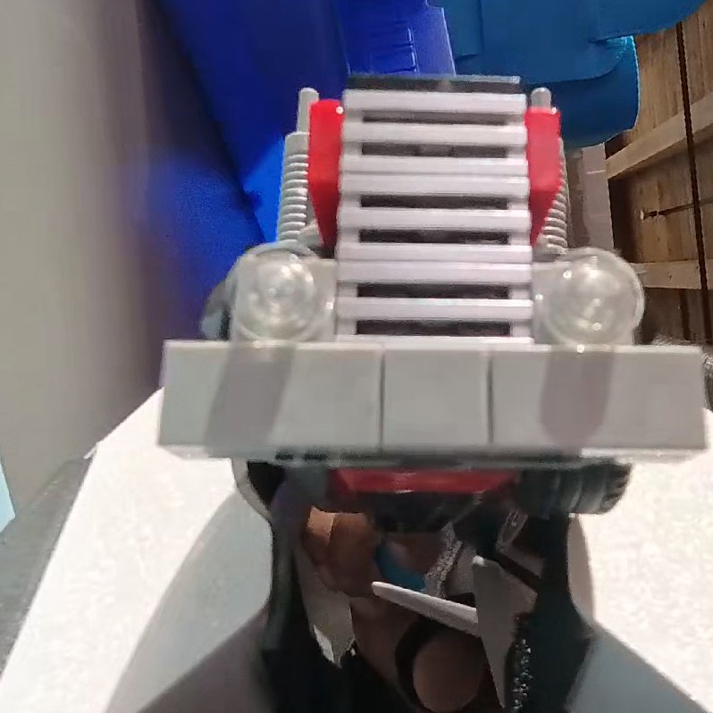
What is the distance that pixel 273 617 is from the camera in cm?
7.3

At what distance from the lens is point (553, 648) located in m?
0.078

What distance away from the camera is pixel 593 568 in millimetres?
74

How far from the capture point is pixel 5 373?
0.112 meters

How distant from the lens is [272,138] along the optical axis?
0.253 meters

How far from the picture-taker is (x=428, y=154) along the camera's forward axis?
0.077 meters

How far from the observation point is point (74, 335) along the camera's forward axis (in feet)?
0.446

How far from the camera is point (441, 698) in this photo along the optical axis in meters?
0.206

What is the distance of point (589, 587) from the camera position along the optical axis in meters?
0.072
